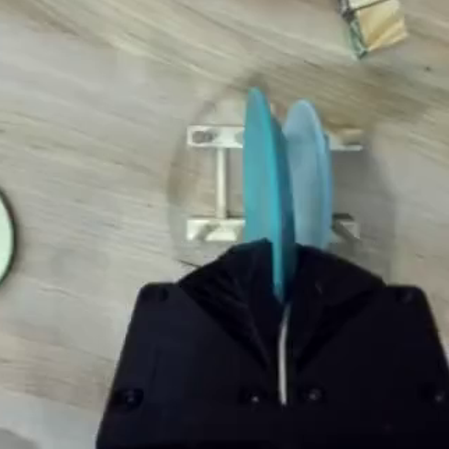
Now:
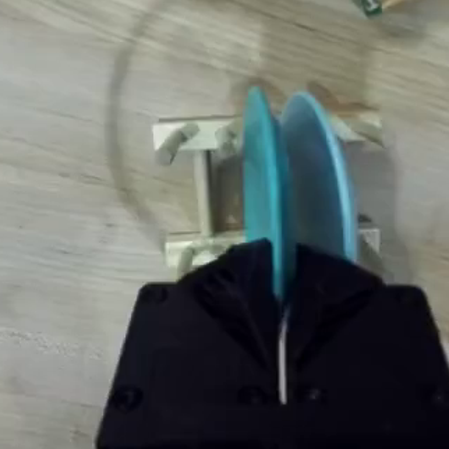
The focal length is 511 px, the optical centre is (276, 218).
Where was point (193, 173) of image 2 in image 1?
[215, 166]
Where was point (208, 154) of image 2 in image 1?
[228, 151]
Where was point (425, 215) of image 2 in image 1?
[401, 217]
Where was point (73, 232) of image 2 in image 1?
[119, 209]
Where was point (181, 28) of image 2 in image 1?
[219, 59]
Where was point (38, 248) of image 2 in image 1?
[90, 221]
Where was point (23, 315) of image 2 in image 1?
[70, 276]
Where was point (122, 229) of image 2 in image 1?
[157, 210]
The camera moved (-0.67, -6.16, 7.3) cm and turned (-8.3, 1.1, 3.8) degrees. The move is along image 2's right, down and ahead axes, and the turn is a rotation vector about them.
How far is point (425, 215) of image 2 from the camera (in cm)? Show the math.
In image 1: (401, 217)
Lens distortion: small
Corrected for the turn = (401, 217) rotated by (8.3, -1.1, -3.8) degrees = (389, 135)
Shift in y = 135 - 215 = -80 px
Pixels from centre = 135 - 218 = -83 px
Depth = (focal length · move down - pixels from centre · move ahead) / shift = (511 · (-6.16) - (-83) · 7.3) / (-80) = (-3147.76 - (-605.9)) / (-80) = -2541.86 / (-80) = 31.8 cm
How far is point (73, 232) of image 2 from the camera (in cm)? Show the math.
In image 1: (119, 209)
Lens distortion: small
Corrected for the turn = (119, 209) rotated by (8.3, -1.1, -3.8) degrees = (104, 145)
Shift in y = 145 - 232 = -87 px
Pixels from centre = 145 - 218 = -73 px
Depth = (focal length · move down - pixels from centre · move ahead) / shift = (511 · (-6.16) - (-73) · 7.3) / (-87) = (-3147.76 - (-532.9)) / (-87) = -2614.86 / (-87) = 30.1 cm
